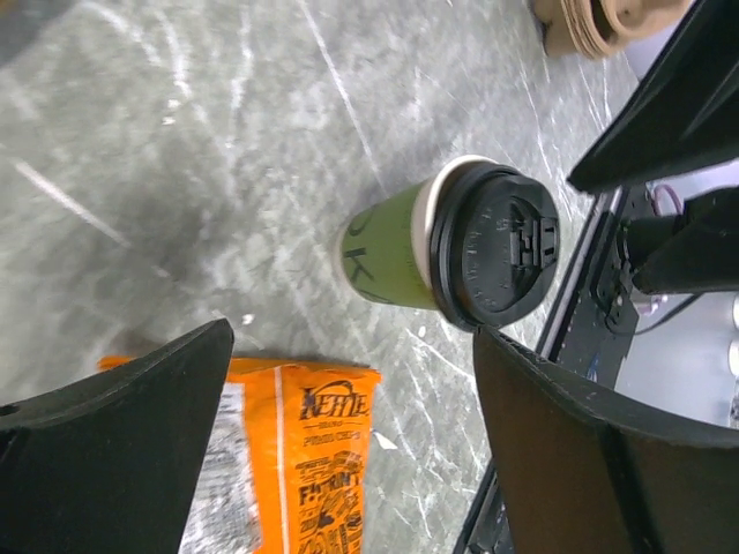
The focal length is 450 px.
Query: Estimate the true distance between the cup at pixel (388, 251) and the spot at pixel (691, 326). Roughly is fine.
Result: 66 cm
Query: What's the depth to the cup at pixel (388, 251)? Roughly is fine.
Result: 25 cm
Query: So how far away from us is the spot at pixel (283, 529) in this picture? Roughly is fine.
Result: 24 cm
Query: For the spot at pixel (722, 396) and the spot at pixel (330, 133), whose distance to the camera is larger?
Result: the spot at pixel (722, 396)
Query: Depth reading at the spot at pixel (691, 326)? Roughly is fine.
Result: 68 cm
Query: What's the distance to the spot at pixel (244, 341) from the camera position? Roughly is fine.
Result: 27 cm
